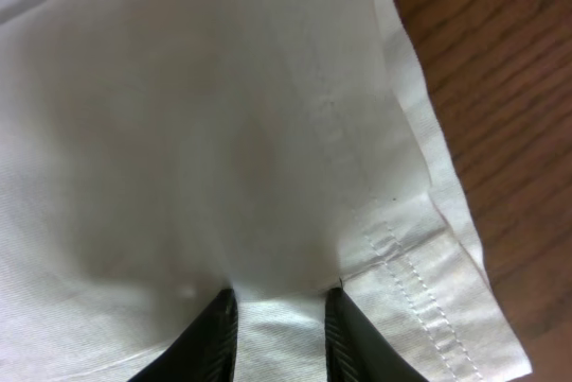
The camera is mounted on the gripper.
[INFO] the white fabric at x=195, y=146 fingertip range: 5.1 centimetres.
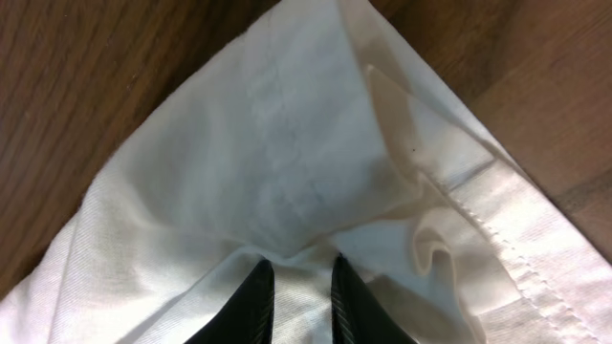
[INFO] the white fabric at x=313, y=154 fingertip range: 4.2 centimetres.
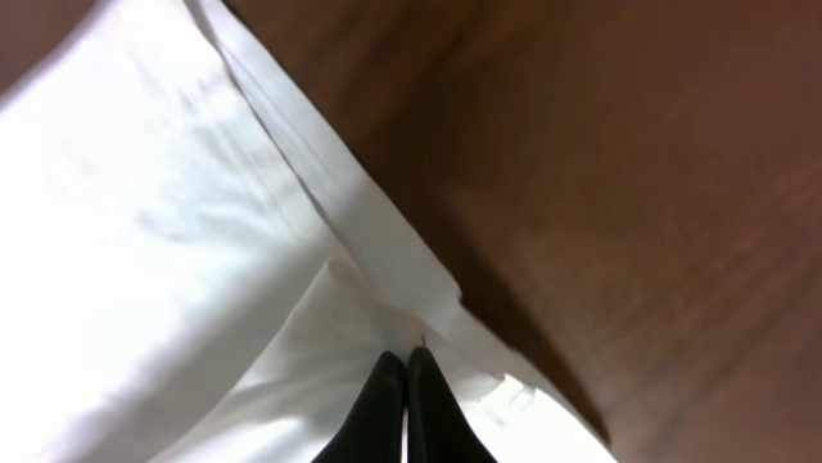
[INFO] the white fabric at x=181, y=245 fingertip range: 14.8 centimetres.
